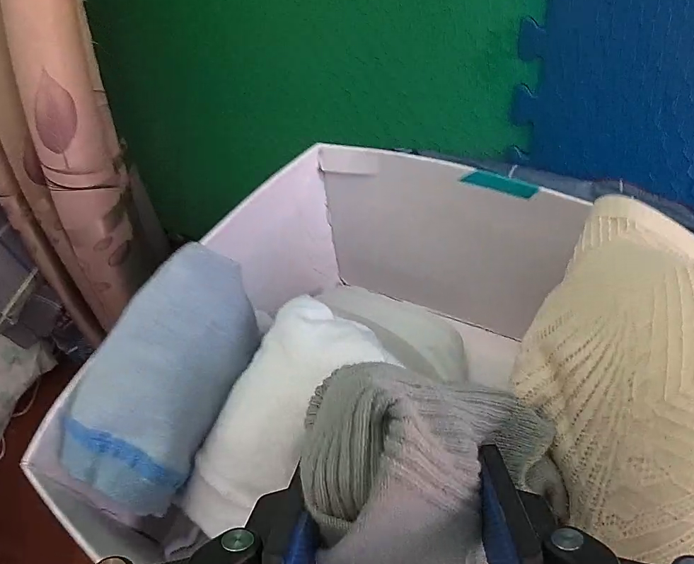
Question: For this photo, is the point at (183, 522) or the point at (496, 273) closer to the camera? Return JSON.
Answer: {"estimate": "point at (183, 522)"}

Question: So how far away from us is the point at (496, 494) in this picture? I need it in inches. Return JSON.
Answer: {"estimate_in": 3.3}

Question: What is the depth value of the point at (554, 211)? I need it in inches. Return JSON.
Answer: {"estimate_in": 7.9}

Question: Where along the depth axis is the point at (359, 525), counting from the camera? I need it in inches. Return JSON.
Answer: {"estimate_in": 3.3}

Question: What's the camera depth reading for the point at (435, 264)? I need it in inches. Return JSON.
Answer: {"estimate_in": 10.4}

